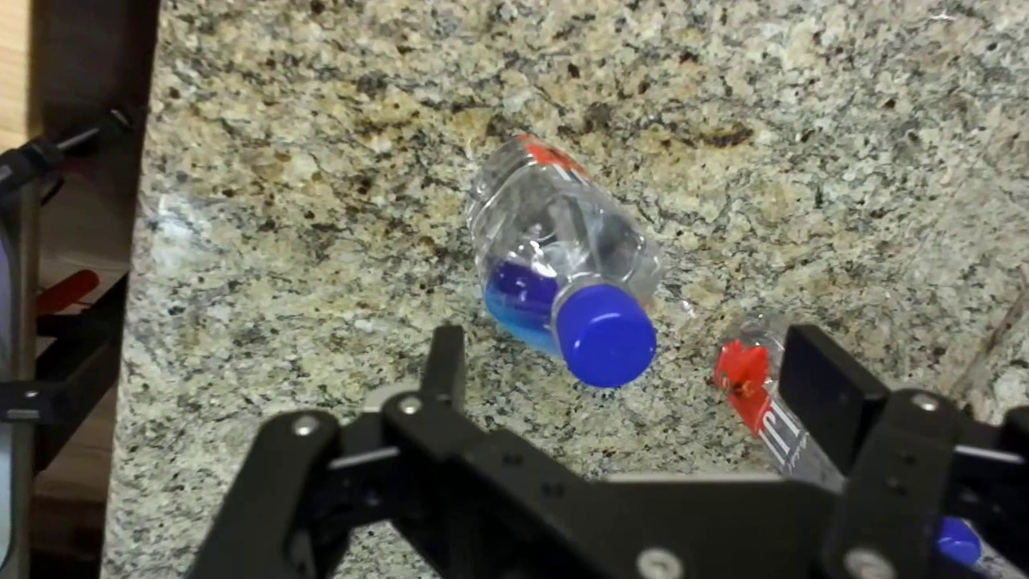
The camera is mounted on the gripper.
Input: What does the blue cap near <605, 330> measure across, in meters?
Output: 0.030 m
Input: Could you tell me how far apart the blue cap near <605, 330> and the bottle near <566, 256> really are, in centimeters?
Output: 4.6 cm
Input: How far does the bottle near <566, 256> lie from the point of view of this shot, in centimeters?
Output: 22.3 cm
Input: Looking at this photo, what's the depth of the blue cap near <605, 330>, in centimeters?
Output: 18.6 cm
